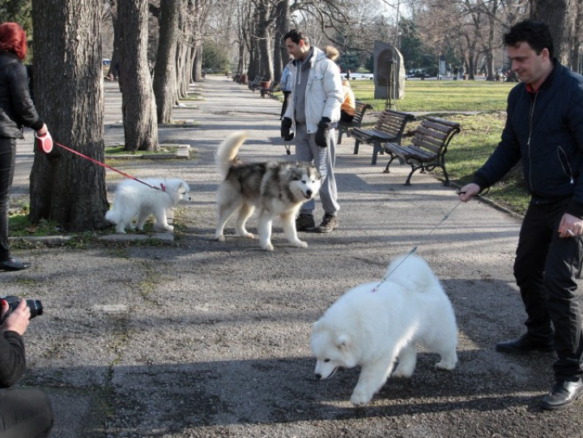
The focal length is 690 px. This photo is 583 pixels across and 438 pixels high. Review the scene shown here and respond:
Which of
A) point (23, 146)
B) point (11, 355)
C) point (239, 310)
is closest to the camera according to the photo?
point (11, 355)

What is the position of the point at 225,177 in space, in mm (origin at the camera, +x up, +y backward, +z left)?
(476, -7882, 754)

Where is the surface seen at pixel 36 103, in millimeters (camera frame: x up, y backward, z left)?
(1305, -7746, 2880)

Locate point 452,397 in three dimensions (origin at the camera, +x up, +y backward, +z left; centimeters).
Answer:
(-108, -421, -97)

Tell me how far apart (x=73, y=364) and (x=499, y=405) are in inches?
105

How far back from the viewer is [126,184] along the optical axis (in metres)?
7.72

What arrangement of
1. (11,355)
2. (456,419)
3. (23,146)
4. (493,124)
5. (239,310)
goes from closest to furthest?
(11,355), (456,419), (239,310), (23,146), (493,124)

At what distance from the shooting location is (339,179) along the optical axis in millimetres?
12324

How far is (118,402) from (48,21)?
4995mm

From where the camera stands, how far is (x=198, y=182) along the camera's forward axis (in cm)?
1158

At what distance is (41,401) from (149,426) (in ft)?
2.85

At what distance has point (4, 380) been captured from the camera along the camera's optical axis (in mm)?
2650

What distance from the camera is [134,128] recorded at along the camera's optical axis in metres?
14.1

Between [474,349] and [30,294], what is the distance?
3638 millimetres

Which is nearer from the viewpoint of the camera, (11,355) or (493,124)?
(11,355)

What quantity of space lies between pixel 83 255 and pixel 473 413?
443 cm

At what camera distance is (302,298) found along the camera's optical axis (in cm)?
603

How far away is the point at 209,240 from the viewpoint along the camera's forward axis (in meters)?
7.91

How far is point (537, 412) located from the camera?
4039mm

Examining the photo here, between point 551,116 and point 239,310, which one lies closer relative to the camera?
point 551,116

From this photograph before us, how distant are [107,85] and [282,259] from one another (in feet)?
177

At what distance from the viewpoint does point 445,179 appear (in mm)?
12047

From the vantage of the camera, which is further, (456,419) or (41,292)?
(41,292)
